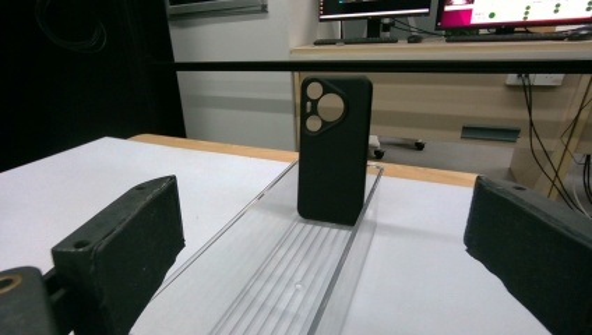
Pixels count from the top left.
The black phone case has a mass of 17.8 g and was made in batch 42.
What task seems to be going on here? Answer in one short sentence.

The gripper seems to be approaching a black phone case to pick it up.

For this photo, is pixel column 397, row 293 or the case at pixel column 333, row 150 closer to the camera?

Pixel column 397, row 293.

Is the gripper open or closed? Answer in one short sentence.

The gripper is open.

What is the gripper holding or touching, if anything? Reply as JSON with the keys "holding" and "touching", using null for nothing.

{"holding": null, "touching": null}

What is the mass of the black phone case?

17.8 g

Is the wooden desk at pixel column 447, row 105 at less than 200 cm from the camera? Return a boolean.

True

